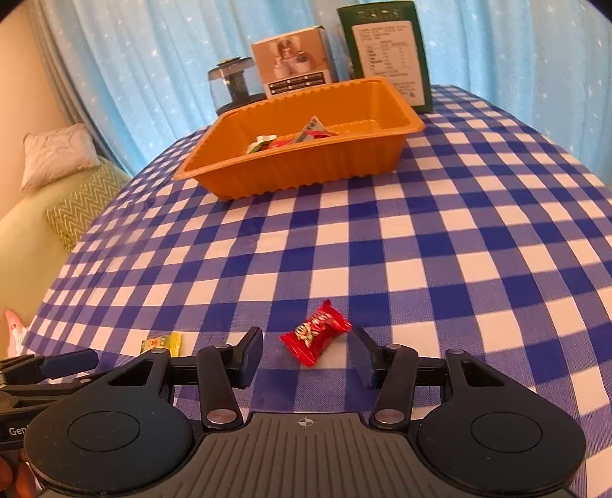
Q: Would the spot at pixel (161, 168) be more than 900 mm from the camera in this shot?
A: no
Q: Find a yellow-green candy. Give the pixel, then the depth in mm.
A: (163, 341), 196 mm
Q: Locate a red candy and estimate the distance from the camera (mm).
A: (317, 332), 163 mm
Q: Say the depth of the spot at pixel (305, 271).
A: 225 mm
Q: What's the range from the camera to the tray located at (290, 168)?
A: 294 mm
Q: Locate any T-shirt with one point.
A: T-shirt not visible
